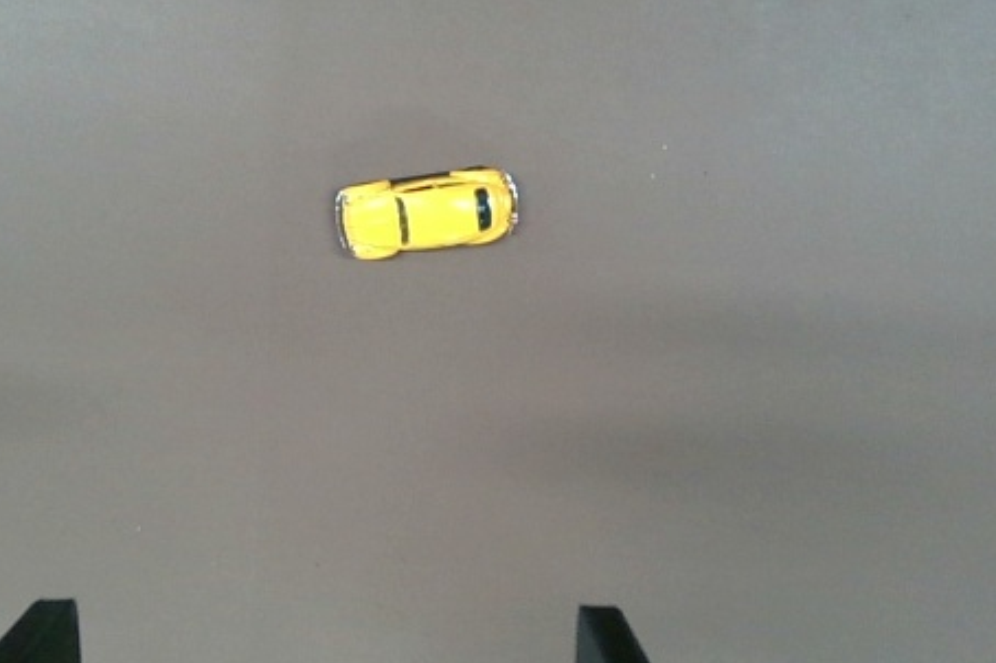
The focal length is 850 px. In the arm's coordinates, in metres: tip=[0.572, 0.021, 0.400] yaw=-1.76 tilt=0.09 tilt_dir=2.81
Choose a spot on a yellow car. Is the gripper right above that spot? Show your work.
Yellow car: pixel (466, 207)
Going straight down, the gripper lands at: (376, 279)
Offset right in the image ≈ 0.056 m
Offset up in the image ≈ 0.049 m
Image right, in the arm's axes = (cos(yaw), sin(yaw)) = (cos(-1.76), sin(-1.76)) = (-0.188, -0.982)
Image up, in the arm's axes = (-sin(yaw), cos(yaw)) = (0.982, -0.188)
Move = offset right * image right + offset up * image up = 0.056 * (-0.188, -0.982) + 0.049 * (0.982, -0.188) = (0.038, -0.064) m
New position = tip + move = (0.572, 0.021) + (0.038, -0.064) = (0.610, -0.043) m
Distance to move = sqrt(0.038^2 + (-0.064)^2) = 0.074 m
Lined up (within 0.02 m)? 0.074 >= 0.02, so no
